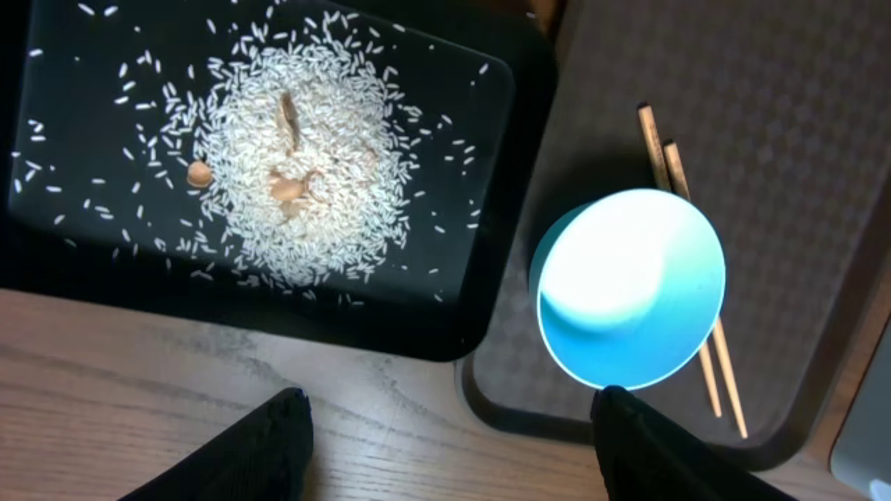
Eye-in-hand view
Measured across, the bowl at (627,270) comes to 11.6 cm.
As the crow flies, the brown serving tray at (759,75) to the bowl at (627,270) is 16.0 cm.
